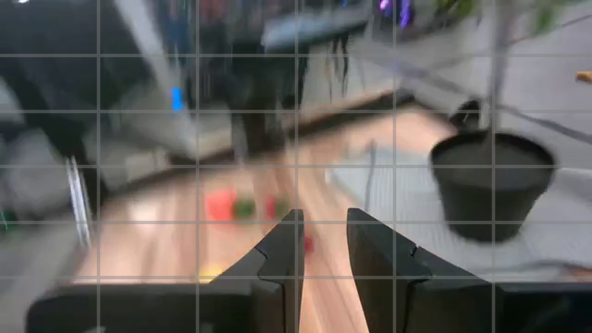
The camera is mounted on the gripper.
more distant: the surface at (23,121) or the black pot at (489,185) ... the surface at (23,121)
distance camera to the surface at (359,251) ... 8.9 cm
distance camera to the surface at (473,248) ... 35.2 cm
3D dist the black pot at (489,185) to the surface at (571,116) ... 255.8 cm
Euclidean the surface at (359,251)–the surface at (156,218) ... 55.0 cm
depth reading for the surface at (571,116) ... 211.1 cm
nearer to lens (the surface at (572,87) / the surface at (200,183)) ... the surface at (200,183)
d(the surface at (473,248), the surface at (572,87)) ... 299.2 cm
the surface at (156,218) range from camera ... 55.7 cm
